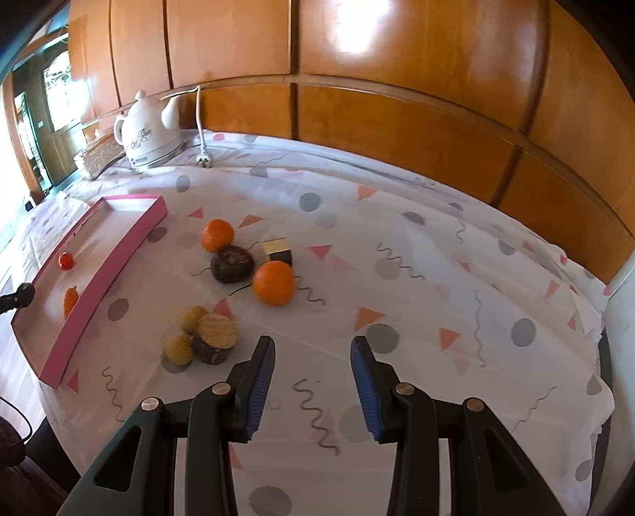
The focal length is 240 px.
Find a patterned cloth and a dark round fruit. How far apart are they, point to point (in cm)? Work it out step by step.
Patterned cloth: at (457, 296), depth ≈ 23.3 cm
Dark round fruit: at (232, 266), depth ≈ 23.3 cm
Offset in the image plane ≈ 23.9 cm
Depth offset = 23.3 - 23.3 = 0.0 cm
Total distance = √(offset in the image plane² + depth offset²) = √(23.9² + 0.0²) = 23.9 cm
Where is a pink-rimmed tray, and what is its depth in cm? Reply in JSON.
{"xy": [109, 233], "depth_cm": 28.5}
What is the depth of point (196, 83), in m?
0.39
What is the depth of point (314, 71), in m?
0.30
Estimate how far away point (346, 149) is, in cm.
39.3
